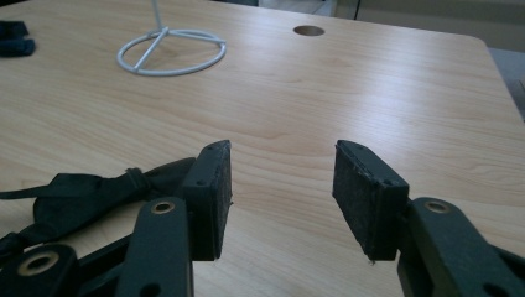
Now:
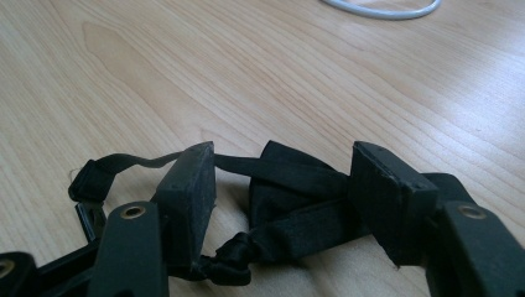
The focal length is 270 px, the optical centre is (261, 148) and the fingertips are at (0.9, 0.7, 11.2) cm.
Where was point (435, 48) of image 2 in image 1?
[214, 85]
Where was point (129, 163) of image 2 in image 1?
out of view
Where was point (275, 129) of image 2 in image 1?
[82, 165]
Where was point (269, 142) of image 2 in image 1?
[58, 174]
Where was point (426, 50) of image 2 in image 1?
[207, 87]
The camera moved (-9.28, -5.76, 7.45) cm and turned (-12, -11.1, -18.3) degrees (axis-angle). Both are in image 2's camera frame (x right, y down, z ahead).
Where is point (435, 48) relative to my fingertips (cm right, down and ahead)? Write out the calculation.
Match in image 1: (214, 85)
Lens distortion: small
Corrected for the turn = (214, 85) rotated by (12, 11.1, 18.3) degrees = (298, 19)
Parallax in x = 298 - 435 = -137 px
Pixels from centre = 298 - 261 = 37 px
Depth = (focal length × move right - pixels from centre × move ahead) / parallax = (270 × (-9.28) - 37 × 7.45) / (-137) = (-2505.6 - 275.65) / (-137) = -2781.25 / (-137) = 20.3 cm
Right of the camera = (x - centre x) × depth / focal length = (435 - 261) × 20.3 / 270 = 13.1 cm
Down from the camera = (y - centre y) × depth / focal length = (48 - 148) × 20.3 / 270 = -7.5 cm
From the fingertips = (right, down, depth) - fingertips = (13.1, -7.5, 20.3) - (0.9, 0.7, 11.2) = (12.2, -8.2, 9.1) cm
Would closing now pinch that exact spot? no
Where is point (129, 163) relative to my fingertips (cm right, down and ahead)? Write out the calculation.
Match in image 1: out of view, so can't triangulate
Depth ≈ 11.6 cm
Right of the camera = (x - centre x) × depth / focal length = (129 - 261) × 11.6 / 270 = -5.7 cm
Down from the camera = (y - centre y) × depth / focal length = (163 - 148) × 11.6 / 270 = 0.6 cm
From the fingertips = (right, down, depth) - fingertips = (-5.7, 0.6, 11.6) - (0.9, 0.7, 11.2) = (-6.6, -0.1, 0.4) cm
Would closing now pinch that exact spot? no
